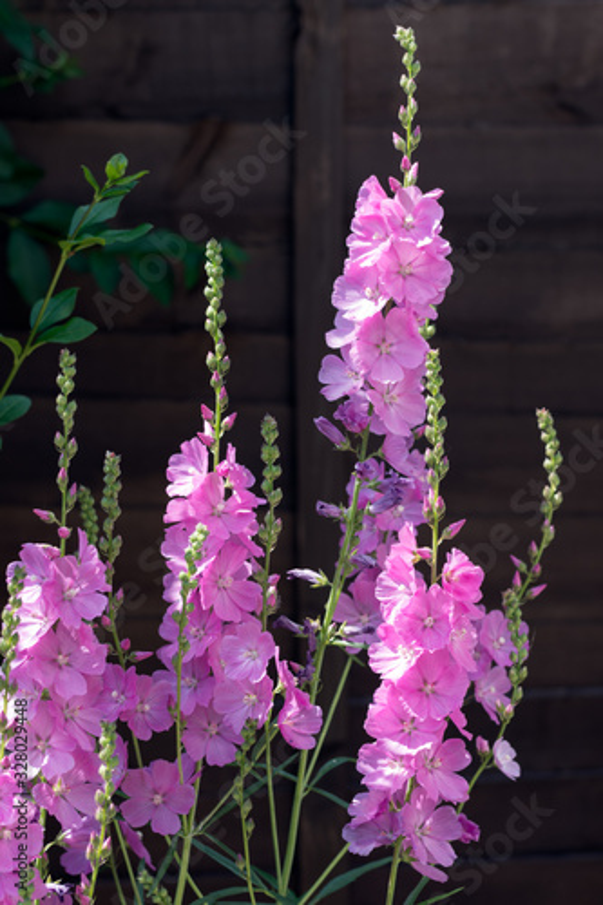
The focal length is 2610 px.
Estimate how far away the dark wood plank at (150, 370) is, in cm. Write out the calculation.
Edge pixels: (23, 367), (287, 370)
True size ≈ 29.1 cm
Size in pixels = √((287 − 23)² + (370 − 367)²) = 264 px
Depth = focal length × true size ÷ size in pixels = 2610 × 29.1 ÷ 264 = 287.7 cm
